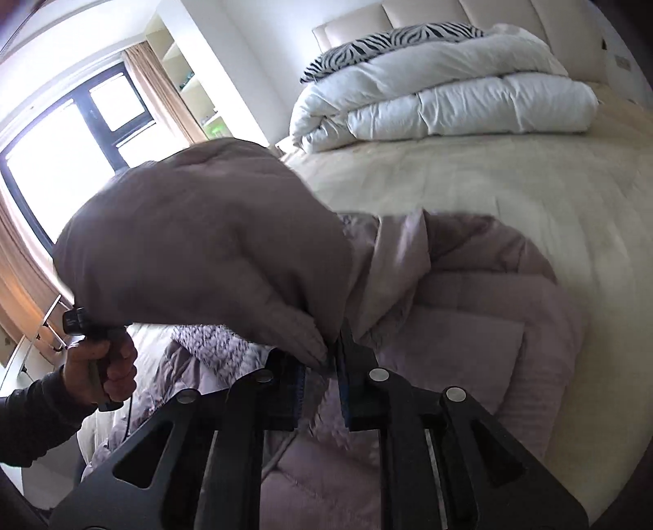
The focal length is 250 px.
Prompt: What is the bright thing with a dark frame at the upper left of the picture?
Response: A window

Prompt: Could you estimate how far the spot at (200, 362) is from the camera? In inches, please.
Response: About 11.1 inches.

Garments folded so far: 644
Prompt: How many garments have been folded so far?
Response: 644 garments

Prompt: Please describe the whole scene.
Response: A puffy mauve-grey item that looks like a quilted jacket is bunched up on a bed, with black gripper jaws in front of it. A person's hand on the left holds a black handle near part of the fabric. Behind it are a folded white comforter with a zebra-print item on top, a pale headboard, and a bright window with curtains.

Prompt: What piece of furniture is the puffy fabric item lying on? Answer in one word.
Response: Bed

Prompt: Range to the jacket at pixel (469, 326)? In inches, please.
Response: About 6.4 inches.

